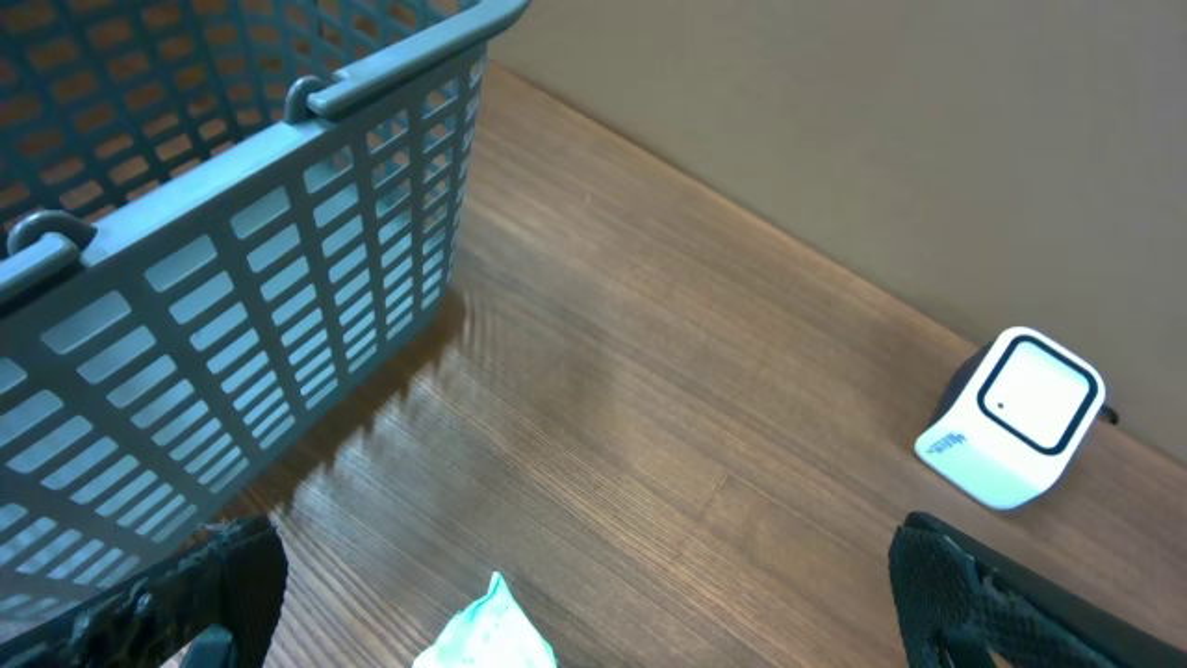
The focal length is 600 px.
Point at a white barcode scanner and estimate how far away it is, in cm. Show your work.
Location: (1024, 396)
Opposite edges: (964, 489), (1060, 345)
Apparent size = sqrt((1060 - 964)^2 + (489 - 345)^2) = 173 px
Actual size: about 14.1 cm
Distance = focal length * actual size / apparent size = 600 * 14.1 / 173 = 48.9 cm
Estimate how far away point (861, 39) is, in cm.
48.4
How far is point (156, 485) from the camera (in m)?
0.299
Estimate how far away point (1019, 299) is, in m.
0.549
